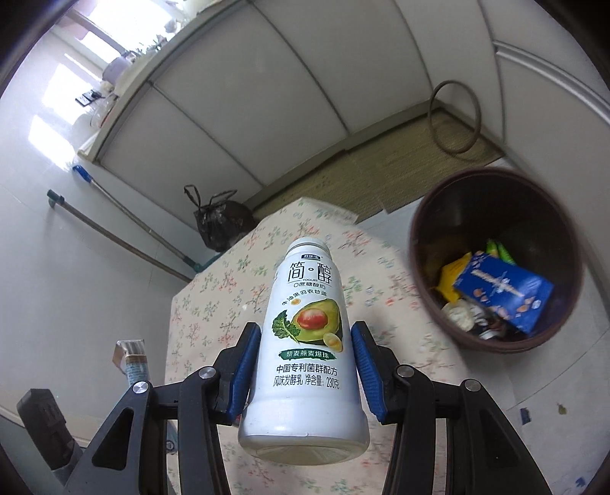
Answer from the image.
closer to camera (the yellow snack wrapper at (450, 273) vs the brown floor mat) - the yellow snack wrapper
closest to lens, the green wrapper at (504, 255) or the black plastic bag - the green wrapper
